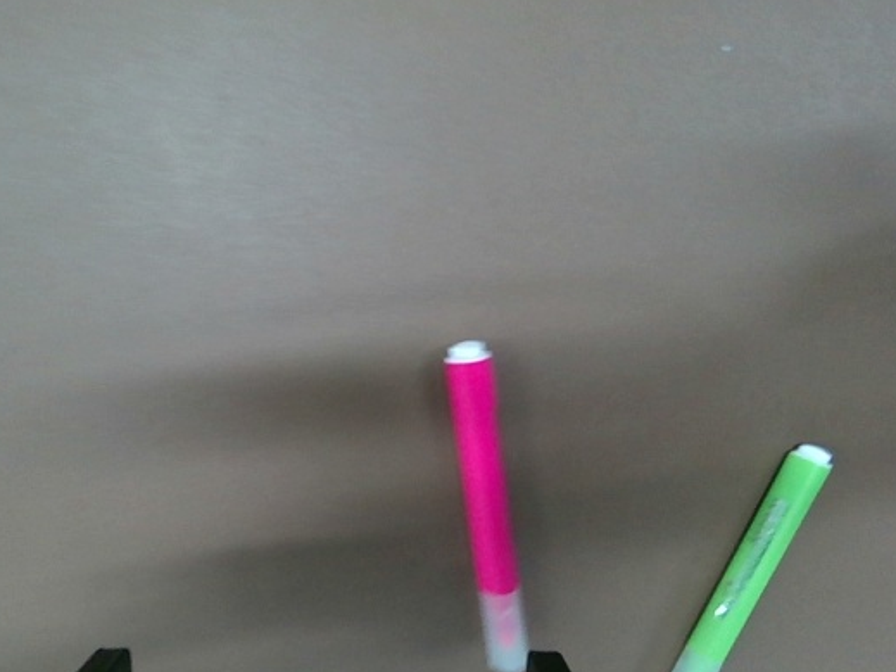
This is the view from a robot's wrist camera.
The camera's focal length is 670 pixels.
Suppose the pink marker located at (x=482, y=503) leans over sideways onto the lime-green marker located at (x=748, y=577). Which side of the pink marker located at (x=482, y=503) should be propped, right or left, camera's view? Right
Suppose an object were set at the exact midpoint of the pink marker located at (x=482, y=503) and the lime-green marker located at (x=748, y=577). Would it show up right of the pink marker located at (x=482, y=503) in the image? Yes
